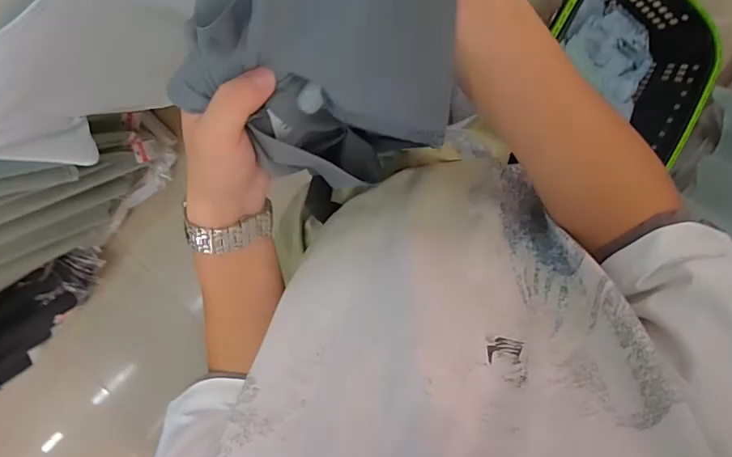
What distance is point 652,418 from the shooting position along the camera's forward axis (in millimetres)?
197

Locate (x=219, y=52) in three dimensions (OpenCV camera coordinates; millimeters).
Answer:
(-73, -94, 243)

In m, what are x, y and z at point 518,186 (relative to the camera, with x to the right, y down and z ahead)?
(0.113, -0.031, 0.349)

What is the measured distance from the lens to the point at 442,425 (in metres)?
0.21

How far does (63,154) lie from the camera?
0.57m

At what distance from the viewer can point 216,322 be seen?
365 mm

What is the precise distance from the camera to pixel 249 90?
9.77 inches

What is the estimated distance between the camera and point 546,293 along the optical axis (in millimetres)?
295

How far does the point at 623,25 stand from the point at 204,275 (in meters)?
1.19

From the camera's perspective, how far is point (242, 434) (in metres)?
0.26

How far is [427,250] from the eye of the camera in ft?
1.01

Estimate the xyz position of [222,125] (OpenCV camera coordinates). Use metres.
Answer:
(-0.074, -0.055, 0.252)

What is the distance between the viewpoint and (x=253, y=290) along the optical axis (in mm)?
354
